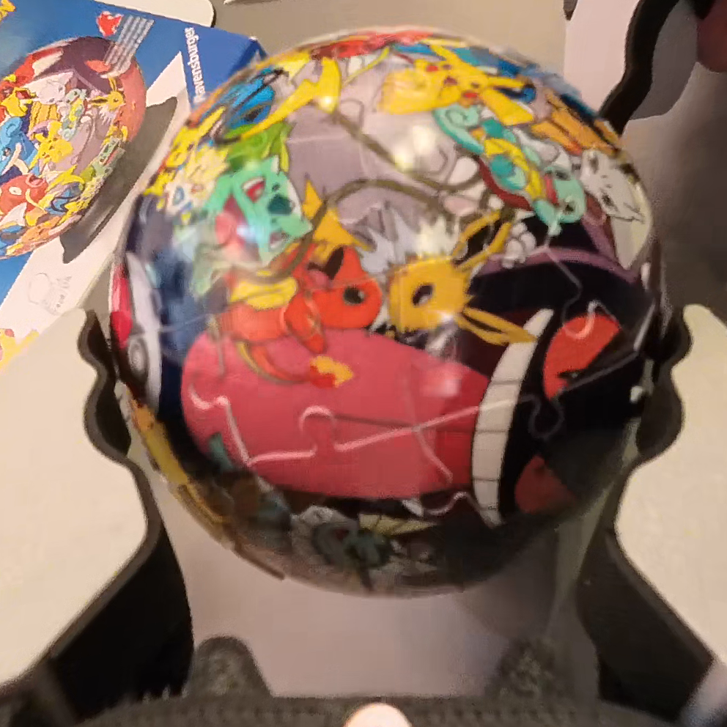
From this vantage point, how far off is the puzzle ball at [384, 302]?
8.6 cm.
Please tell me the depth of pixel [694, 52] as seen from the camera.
18.4 cm.
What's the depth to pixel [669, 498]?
7.5 cm.
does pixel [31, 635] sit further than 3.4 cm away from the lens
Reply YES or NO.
YES.
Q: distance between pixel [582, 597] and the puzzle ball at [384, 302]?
4.7 cm.
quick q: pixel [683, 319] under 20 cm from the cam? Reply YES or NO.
YES.
